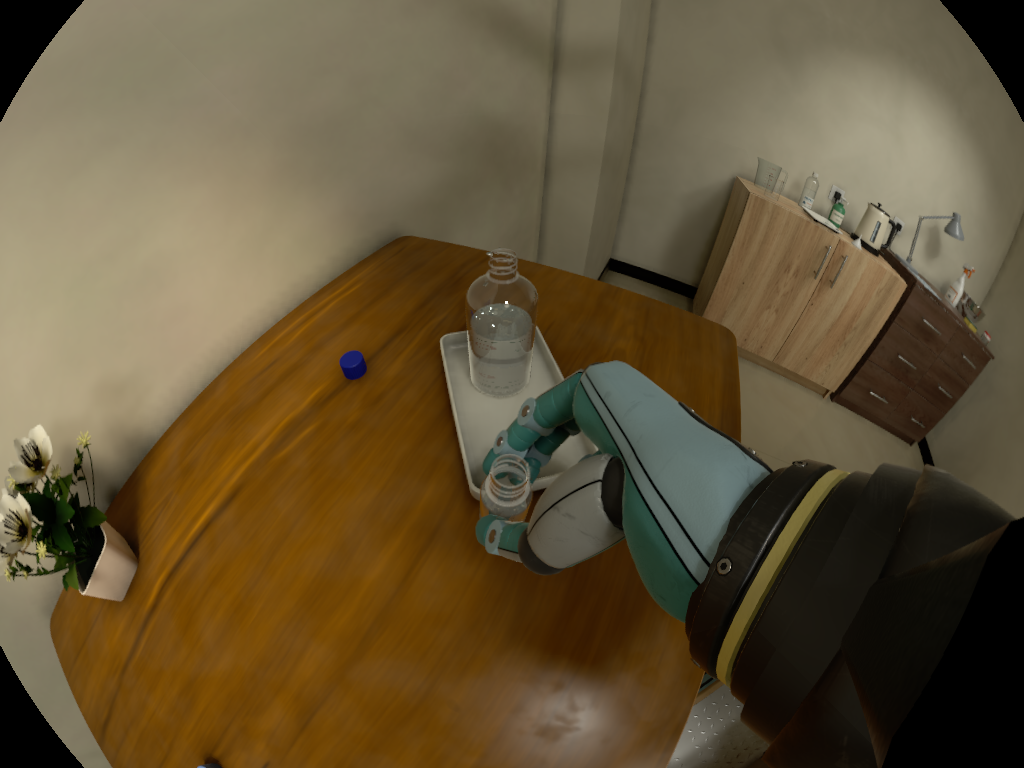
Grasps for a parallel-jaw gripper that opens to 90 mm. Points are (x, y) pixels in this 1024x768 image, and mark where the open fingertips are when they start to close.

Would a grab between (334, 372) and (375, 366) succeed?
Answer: Yes

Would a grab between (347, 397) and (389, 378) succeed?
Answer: No

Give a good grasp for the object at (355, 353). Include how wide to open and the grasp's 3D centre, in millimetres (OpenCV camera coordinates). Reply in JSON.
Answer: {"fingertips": [[335, 377], [375, 360]], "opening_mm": 49, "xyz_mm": [-172, -17, 354]}

